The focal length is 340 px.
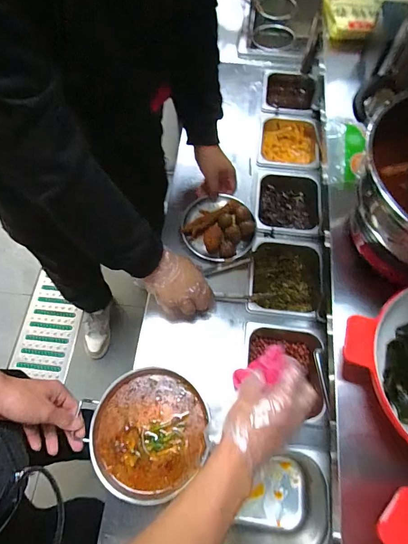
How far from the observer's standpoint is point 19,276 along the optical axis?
1516mm

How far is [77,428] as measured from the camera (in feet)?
1.737

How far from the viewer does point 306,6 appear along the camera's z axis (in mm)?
1106

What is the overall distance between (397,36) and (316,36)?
47.2cm

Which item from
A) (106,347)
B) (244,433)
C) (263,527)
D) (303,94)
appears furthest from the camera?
(106,347)

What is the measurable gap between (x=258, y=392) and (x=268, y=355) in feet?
0.182

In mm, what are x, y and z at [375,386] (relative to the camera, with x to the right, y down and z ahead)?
(183, 121, 369)

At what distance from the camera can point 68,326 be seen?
4.665 ft

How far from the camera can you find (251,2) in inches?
41.79

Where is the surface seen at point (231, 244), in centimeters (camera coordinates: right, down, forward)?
(5.9, -5.9, 71.7)

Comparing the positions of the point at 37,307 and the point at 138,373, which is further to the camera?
the point at 37,307

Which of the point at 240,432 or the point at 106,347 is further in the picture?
the point at 106,347

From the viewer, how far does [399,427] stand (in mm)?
357

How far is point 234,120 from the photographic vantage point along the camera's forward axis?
89.8 centimetres

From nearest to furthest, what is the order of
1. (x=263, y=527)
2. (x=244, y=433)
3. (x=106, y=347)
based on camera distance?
(x=244, y=433) → (x=263, y=527) → (x=106, y=347)

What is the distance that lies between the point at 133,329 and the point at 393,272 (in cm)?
108.2

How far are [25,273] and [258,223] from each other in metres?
1.206

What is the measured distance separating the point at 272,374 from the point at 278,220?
0.439 m

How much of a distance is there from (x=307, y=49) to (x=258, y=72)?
5.92 inches

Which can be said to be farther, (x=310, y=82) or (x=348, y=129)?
(x=310, y=82)

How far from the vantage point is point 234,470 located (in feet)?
1.243

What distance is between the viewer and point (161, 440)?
21.41 inches

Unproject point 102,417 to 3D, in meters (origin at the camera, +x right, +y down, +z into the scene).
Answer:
(-0.162, 0.232, 0.559)
